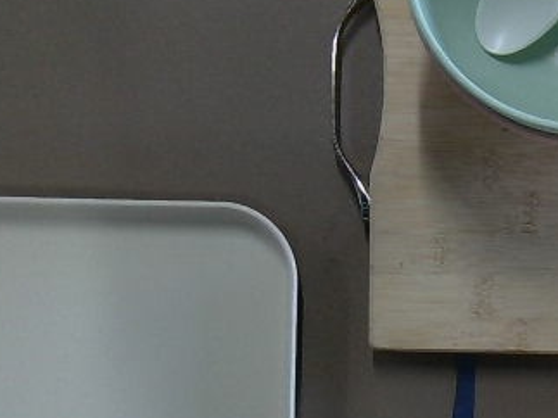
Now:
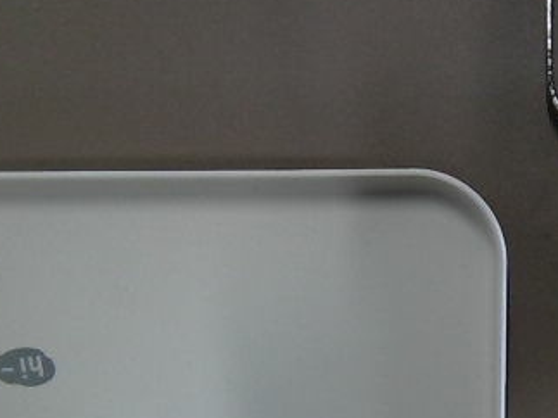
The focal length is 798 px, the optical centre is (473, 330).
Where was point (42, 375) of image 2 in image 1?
out of view
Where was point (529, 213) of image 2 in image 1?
[319, 241]
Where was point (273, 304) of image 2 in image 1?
[101, 313]
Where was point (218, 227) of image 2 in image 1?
[54, 246]
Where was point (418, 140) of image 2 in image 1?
[229, 179]
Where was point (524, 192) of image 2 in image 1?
[315, 224]
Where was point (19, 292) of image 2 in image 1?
out of view
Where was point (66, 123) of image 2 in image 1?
out of view
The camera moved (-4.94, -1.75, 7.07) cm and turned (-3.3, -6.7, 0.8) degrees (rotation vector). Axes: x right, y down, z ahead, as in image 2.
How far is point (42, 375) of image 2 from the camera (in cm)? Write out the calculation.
Same point in image 1: out of view, so can't triangulate
Depth ≈ 33.4 cm
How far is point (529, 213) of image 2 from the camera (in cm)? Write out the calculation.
Same point in image 1: (319, 241)
Lens distortion: small
Without the rotation = (319, 241) rotated by (3.3, 6.7, -0.8) degrees = (412, 197)
Shift in x = 412 − 529 = -117 px
Pixels from centre = 412 − 473 = -61 px
Depth = (focal length × move right − pixels from centre × move ahead) ÷ shift = (798 × (-4.94) − (-61) × 7.07) ÷ (-117) = (-3942.12 − (-431.27)) ÷ (-117) = -3510.85 ÷ (-117) = 30.0 cm
